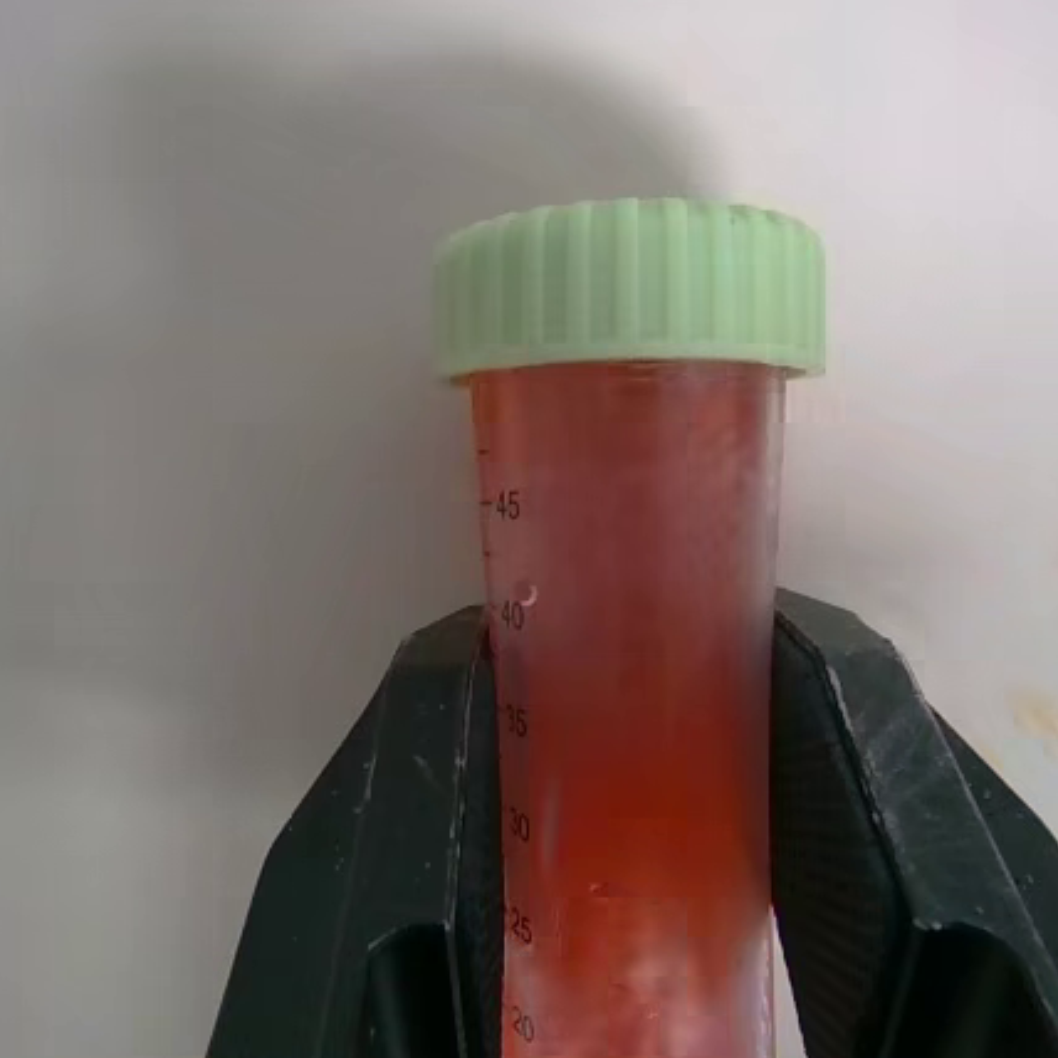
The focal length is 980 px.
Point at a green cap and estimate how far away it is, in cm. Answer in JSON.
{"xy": [624, 280], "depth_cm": 7.2}
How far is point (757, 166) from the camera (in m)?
0.10
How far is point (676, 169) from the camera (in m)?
0.10
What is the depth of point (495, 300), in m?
0.07
